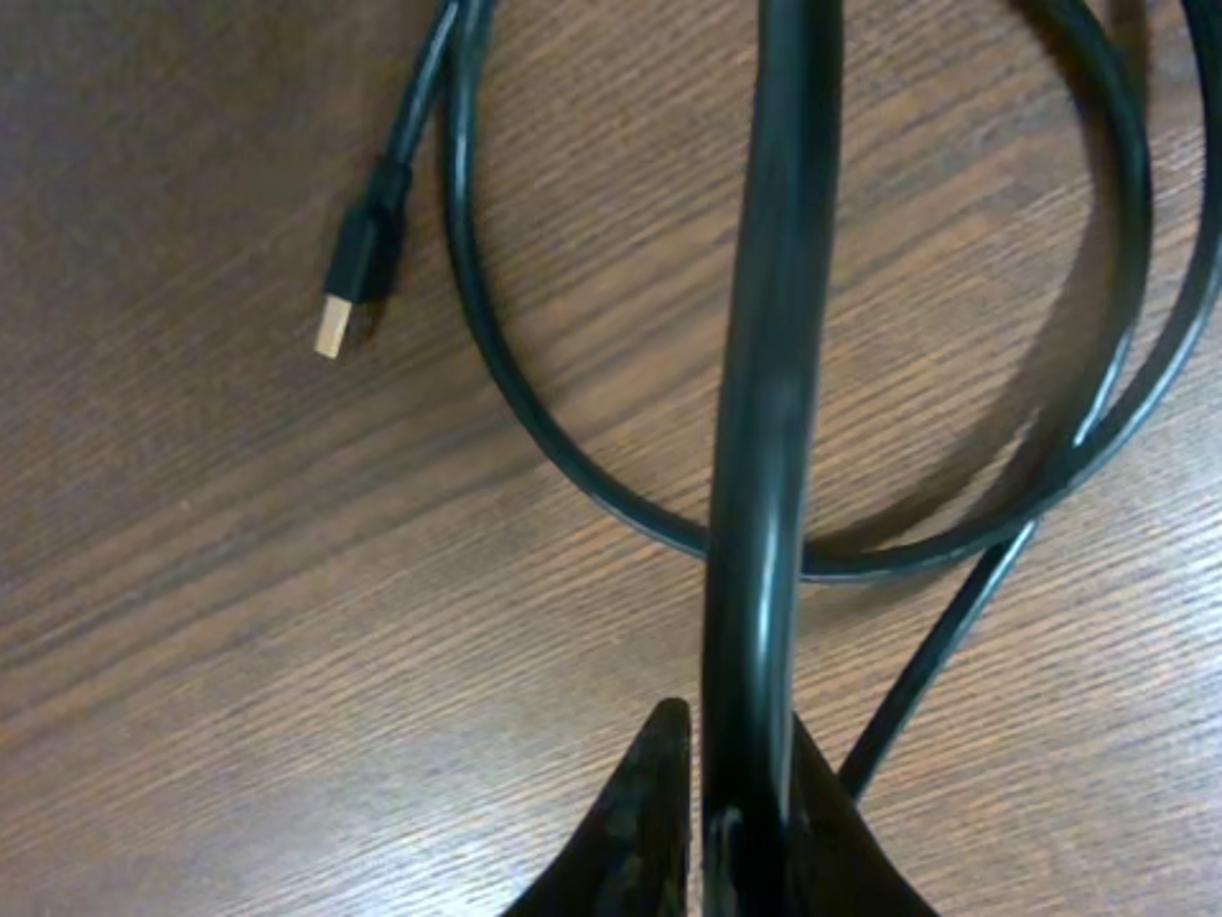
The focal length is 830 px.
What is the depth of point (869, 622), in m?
0.168
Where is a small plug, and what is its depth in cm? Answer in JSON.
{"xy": [362, 268], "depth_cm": 16.4}
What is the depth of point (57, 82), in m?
0.175
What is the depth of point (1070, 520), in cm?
15.6
